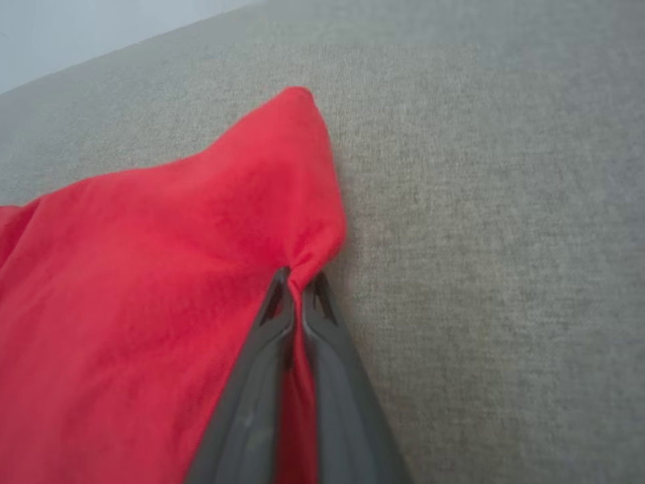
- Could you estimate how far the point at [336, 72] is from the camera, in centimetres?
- 17.4 cm
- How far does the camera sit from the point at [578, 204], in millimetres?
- 108 mm
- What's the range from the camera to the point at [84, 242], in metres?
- 0.140 m
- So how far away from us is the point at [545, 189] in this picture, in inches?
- 4.5 in
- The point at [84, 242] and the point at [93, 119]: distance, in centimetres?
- 13.4 cm
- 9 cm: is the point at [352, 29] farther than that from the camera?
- Yes
